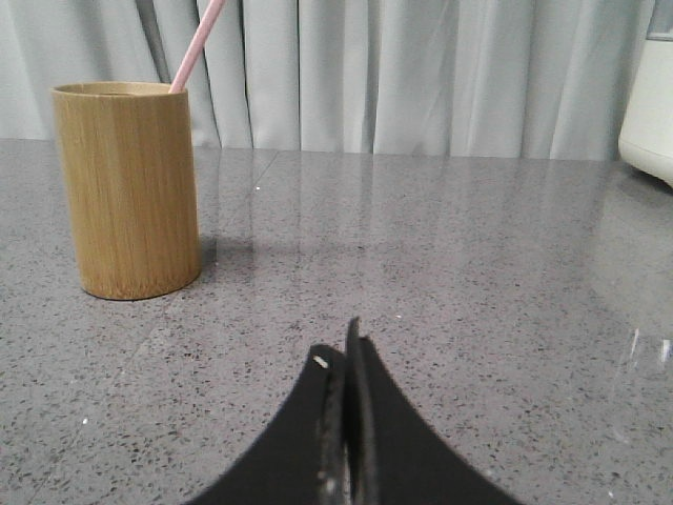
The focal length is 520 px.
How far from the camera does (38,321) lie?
31.6cm

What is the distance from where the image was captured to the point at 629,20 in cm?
67.2

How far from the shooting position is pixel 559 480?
213 mm

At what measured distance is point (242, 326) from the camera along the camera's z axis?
315 millimetres

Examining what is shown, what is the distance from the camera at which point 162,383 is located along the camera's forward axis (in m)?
0.264

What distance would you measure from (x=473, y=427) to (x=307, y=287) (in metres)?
0.159

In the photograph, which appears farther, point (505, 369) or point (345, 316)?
point (345, 316)

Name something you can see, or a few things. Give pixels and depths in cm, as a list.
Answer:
- holder (128,189): 31.3 cm
- white appliance (649,91): 60.8 cm

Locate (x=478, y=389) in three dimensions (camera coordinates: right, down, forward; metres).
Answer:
(0.074, 0.076, 0.265)

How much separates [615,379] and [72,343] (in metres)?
0.298

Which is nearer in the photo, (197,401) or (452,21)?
(197,401)

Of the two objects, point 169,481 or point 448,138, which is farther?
point 448,138

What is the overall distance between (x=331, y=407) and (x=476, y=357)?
8.85 inches

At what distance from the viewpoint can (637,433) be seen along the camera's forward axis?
239 mm

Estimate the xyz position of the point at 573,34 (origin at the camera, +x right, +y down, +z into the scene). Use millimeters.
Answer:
(317, -271, 688)

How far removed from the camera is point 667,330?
1.059 feet

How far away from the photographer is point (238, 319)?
1.060 feet

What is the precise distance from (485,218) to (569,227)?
76 millimetres
